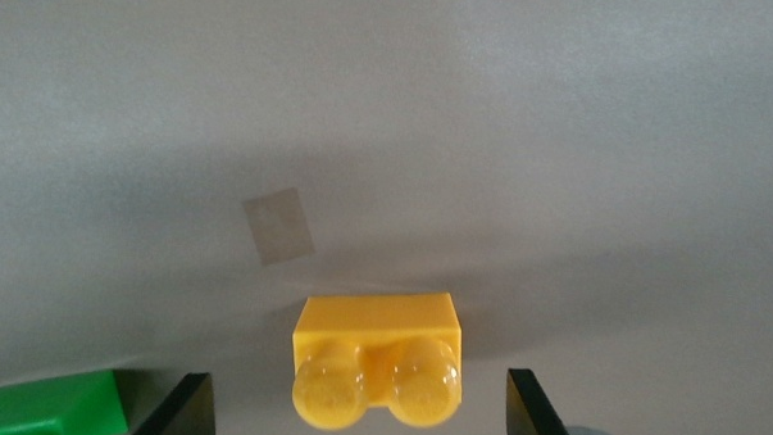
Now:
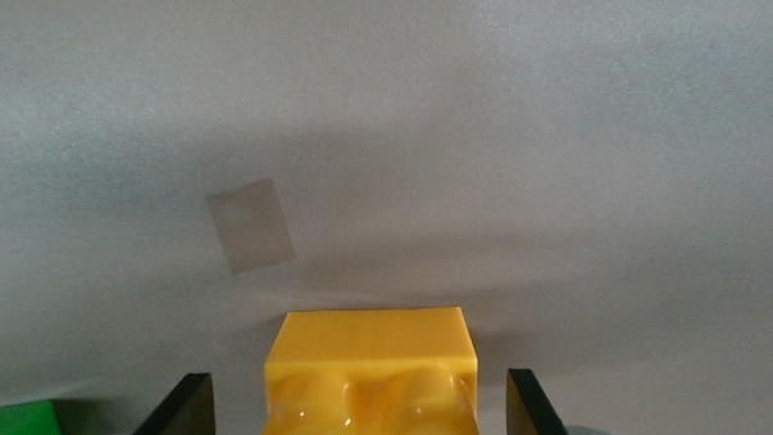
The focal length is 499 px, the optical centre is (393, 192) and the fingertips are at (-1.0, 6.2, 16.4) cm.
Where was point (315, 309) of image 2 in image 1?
[331, 295]
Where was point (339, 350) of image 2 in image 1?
[351, 324]
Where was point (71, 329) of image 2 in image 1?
[128, 311]
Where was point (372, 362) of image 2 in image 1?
[377, 333]
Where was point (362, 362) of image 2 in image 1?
[369, 333]
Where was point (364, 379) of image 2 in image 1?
[371, 345]
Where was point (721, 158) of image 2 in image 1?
[661, 171]
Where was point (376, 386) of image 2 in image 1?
[381, 350]
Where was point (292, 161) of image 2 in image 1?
[313, 173]
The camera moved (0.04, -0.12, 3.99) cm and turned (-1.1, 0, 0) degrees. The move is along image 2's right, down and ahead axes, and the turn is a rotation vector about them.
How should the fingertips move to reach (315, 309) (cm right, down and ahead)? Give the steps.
In image 1: (331, 295)
Lens distortion: small
Corrected for the turn = (331, 295) rotated by (1.1, 0, 0) degrees = (331, 285)
Shift in y = 285 - 309 = -24 px
Pixels from centre = 285 - 192 = 93 px
Depth = (focal length × move down - pixels from centre × move ahead) / shift = (499 × (-0.12) - 93 × 3.99) / (-24) = (-59.88 - 371.07) / (-24) = -430.95 / (-24) = 18.0 cm
Right of the camera = (x - centre x) × depth / focal length = (315 - 393) × 18.0 / 499 = -2.8 cm
Down from the camera = (y - centre y) × depth / focal length = (309 - 192) × 18.0 / 499 = 4.2 cm
Offset = (right, down, depth) - fingertips = (-2.8, 4.2, 18.0) - (-1.0, 6.2, 16.4) = (-1.8, -2.0, 1.6) cm
Between the fingers? no
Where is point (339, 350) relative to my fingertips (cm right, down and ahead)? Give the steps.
In image 1: (351, 324)
Lens distortion: small
Corrected for the turn = (351, 324) rotated by (1.1, 0, 0) degrees = (351, 314)
Shift in y = 314 - 350 = -36 px
Pixels from centre = 314 - 192 = 122 px
Depth = (focal length × move down - pixels from centre × move ahead) / shift = (499 × (-0.12) - 122 × 3.99) / (-36) = (-59.88 - 486.78) / (-36) = -546.66 / (-36) = 15.2 cm
Right of the camera = (x - centre x) × depth / focal length = (339 - 393) × 15.2 / 499 = -1.6 cm
Down from the camera = (y - centre y) × depth / focal length = (350 - 192) × 15.2 / 499 = 4.8 cm
Offset = (right, down, depth) - fingertips = (-1.6, 4.8, 15.2) - (-1.0, 6.2, 16.4) = (-0.6, -1.4, -1.2) cm
Between the fingers? maybe
